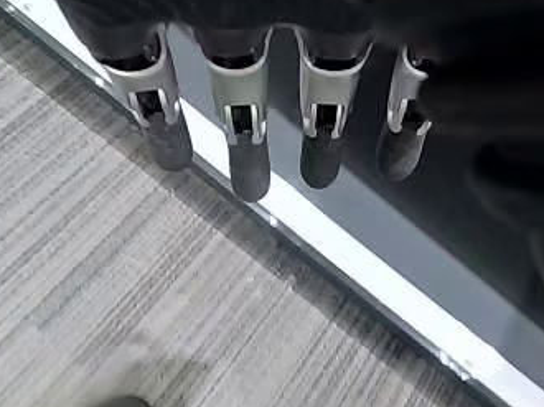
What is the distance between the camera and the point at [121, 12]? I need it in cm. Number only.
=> 8.7
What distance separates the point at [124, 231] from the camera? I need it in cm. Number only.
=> 54.1
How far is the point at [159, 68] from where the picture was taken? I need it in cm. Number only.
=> 13.0
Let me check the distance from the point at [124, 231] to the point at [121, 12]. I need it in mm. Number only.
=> 477
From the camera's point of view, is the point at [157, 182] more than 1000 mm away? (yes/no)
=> No.
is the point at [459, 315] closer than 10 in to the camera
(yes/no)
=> No.
